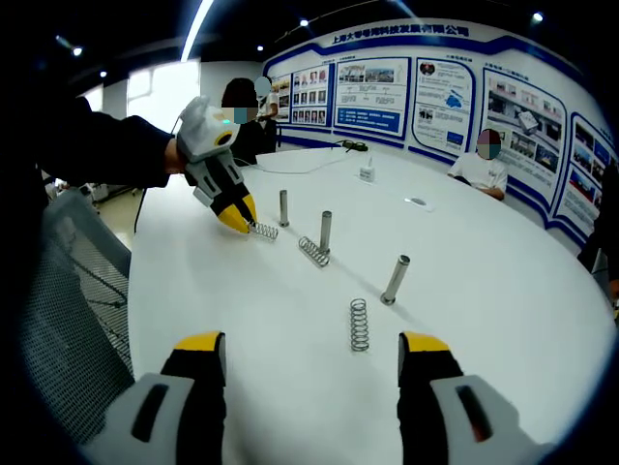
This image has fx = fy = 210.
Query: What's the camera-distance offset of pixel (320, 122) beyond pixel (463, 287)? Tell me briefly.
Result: Approximately 266.4 centimeters.
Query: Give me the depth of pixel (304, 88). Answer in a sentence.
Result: I'd say 283.7 centimeters.
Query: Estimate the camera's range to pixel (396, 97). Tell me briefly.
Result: Roughly 177.8 centimeters.
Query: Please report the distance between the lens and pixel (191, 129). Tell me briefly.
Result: Around 18.8 centimeters.
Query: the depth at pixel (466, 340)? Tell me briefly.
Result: Maybe 14.9 centimeters.
